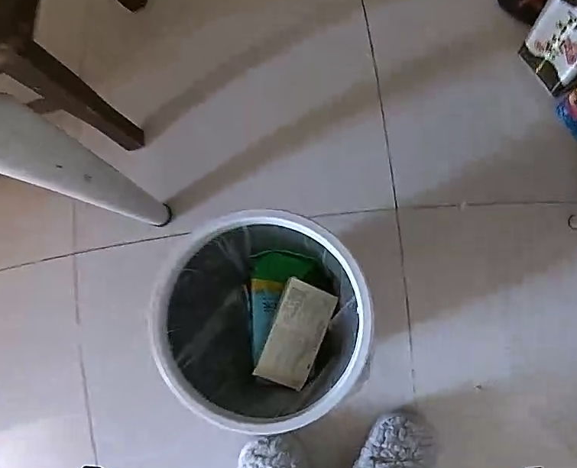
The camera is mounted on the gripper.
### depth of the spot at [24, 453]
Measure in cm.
77.3 cm.

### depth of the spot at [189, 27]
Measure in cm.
89.8 cm.

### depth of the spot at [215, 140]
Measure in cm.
83.7 cm.

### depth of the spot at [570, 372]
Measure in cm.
68.1 cm.

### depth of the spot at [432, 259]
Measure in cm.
74.9 cm.

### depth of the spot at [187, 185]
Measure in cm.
82.6 cm.

